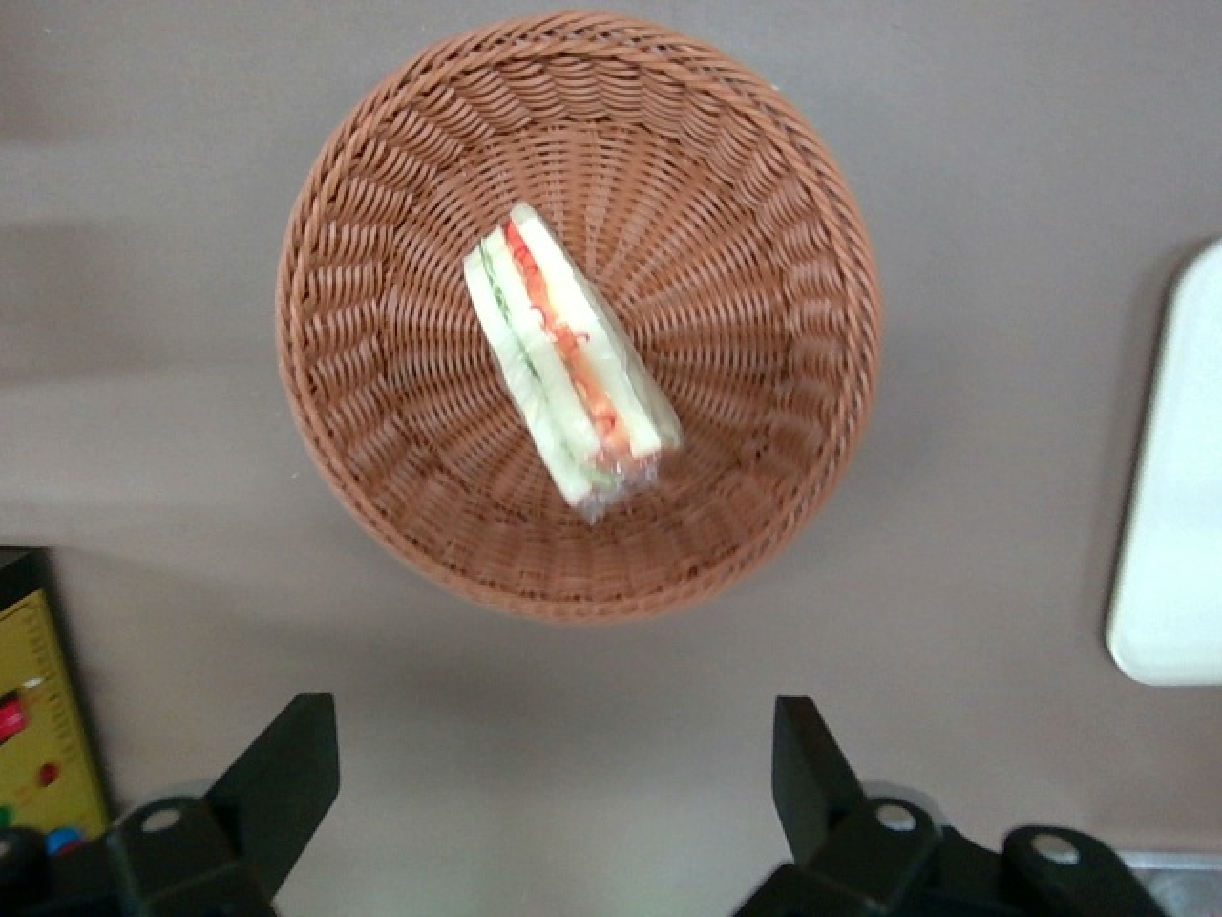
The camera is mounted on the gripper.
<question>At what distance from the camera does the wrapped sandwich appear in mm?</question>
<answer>302 mm</answer>
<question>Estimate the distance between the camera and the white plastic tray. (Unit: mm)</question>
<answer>448 mm</answer>
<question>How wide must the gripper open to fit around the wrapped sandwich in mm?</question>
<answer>56 mm</answer>
